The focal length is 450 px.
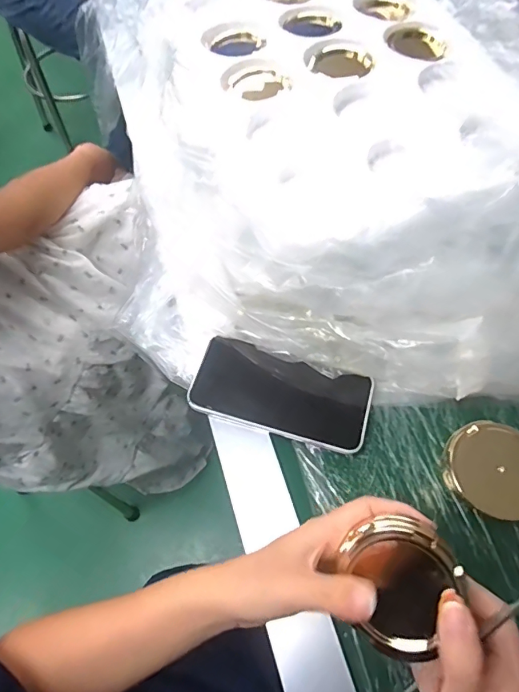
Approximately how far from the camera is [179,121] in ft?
1.587

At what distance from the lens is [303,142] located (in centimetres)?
46.8

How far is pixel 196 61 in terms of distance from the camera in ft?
1.692

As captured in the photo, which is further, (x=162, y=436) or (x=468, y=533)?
(x=162, y=436)

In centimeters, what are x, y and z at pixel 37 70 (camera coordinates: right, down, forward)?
(-74.0, -91.7, 150.1)

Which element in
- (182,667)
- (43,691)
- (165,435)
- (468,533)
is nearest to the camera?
(43,691)

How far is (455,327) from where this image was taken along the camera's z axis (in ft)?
1.128

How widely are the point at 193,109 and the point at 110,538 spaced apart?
969mm

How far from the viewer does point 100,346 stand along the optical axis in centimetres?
65.1

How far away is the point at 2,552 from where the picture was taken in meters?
1.062

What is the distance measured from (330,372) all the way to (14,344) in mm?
416

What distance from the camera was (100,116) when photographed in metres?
0.795

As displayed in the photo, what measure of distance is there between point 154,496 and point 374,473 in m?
0.860

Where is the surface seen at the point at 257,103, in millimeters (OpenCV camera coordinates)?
(-2, -266, 495)

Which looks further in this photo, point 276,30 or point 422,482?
point 276,30

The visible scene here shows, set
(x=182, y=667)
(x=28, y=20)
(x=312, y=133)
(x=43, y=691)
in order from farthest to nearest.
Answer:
1. (x=28, y=20)
2. (x=312, y=133)
3. (x=182, y=667)
4. (x=43, y=691)

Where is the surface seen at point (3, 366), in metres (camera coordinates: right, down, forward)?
(-0.325, 0.026, 0.572)

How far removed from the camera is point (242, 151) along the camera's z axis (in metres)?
0.461

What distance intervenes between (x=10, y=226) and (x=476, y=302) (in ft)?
1.620

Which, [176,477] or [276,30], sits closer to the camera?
[276,30]

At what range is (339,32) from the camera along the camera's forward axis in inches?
21.33

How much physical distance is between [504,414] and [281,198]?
0.285 m
